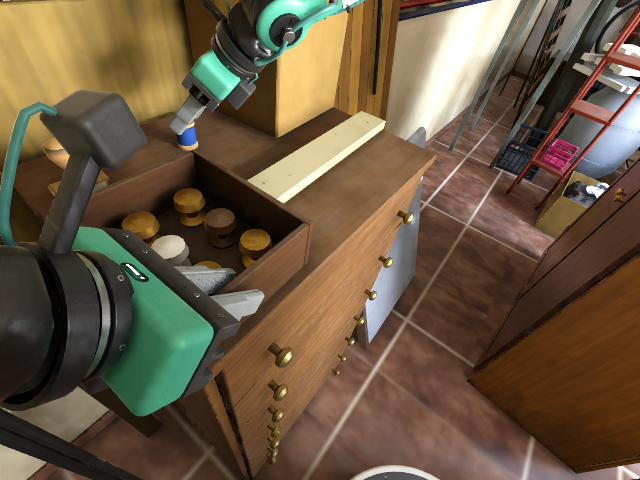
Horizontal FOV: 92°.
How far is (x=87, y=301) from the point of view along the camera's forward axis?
0.125 meters

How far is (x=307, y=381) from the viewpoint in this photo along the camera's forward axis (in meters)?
0.845

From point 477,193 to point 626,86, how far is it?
1.136m

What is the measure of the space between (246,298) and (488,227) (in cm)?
233.4

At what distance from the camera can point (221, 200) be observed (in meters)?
0.402

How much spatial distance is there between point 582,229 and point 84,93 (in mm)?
1920

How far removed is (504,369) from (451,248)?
2.992 ft

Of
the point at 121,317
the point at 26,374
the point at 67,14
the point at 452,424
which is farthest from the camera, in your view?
the point at 452,424

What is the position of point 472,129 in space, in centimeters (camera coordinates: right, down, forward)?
(161.6, -117.1, 325.3)

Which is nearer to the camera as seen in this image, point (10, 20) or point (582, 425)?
point (10, 20)

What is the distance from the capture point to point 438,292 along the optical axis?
1744mm

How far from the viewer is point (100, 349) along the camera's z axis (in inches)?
5.26

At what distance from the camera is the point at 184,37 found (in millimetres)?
545

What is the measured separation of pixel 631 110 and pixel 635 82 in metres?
0.224

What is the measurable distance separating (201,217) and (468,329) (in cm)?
161.0

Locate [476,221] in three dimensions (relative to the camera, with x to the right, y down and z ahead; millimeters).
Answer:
(1136, -134, 2229)

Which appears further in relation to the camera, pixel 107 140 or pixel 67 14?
pixel 67 14

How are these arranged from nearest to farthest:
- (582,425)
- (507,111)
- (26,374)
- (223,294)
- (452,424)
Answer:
(26,374)
(223,294)
(582,425)
(452,424)
(507,111)

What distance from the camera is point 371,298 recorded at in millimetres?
797

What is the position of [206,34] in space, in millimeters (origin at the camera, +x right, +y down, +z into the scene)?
(-188, -340, 508)

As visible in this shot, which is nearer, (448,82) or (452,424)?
(452,424)

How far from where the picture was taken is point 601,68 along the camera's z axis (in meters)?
1.989

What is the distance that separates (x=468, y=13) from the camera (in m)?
1.936
